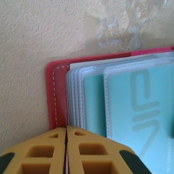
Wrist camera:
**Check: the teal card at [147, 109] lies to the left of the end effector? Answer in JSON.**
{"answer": false}

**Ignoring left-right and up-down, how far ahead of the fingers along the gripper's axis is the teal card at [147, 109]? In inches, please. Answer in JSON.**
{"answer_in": 0.4}

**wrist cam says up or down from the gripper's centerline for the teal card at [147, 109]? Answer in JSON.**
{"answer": "up"}

